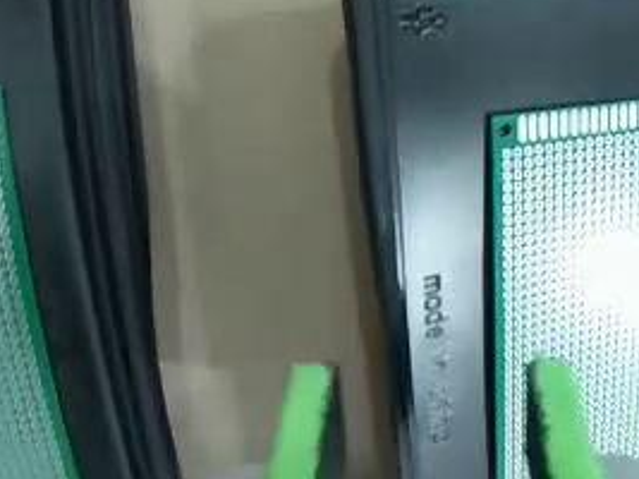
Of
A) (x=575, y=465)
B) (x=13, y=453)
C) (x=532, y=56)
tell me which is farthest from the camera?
(x=13, y=453)

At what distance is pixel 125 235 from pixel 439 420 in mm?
87

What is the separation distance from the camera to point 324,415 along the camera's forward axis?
0.442 ft

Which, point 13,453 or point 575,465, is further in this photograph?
point 13,453

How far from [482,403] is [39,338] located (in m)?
0.096

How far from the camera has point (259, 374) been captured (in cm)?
18.7

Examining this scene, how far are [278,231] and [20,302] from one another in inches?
2.17

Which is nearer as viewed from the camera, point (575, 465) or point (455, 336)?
point (575, 465)

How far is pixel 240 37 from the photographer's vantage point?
0.530 ft

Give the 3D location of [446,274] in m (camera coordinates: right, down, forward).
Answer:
(0.026, 0.007, 0.176)

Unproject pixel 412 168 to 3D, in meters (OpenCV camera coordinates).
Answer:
(0.018, -0.014, 0.167)

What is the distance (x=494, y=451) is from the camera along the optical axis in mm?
194

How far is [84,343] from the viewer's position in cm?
17.4

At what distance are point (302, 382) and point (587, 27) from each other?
8.5 centimetres

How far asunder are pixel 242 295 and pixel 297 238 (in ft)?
0.055

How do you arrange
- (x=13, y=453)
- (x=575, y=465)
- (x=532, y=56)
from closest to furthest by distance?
(x=575, y=465)
(x=532, y=56)
(x=13, y=453)

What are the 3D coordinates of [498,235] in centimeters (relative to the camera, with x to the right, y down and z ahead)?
(3.6, 0.0, 17.0)

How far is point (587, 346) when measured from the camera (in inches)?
7.16

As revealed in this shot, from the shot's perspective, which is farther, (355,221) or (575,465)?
(355,221)

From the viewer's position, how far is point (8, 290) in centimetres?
16.7

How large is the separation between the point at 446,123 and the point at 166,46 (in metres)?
0.055

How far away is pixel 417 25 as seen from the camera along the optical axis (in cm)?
15.7

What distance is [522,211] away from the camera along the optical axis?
0.168m
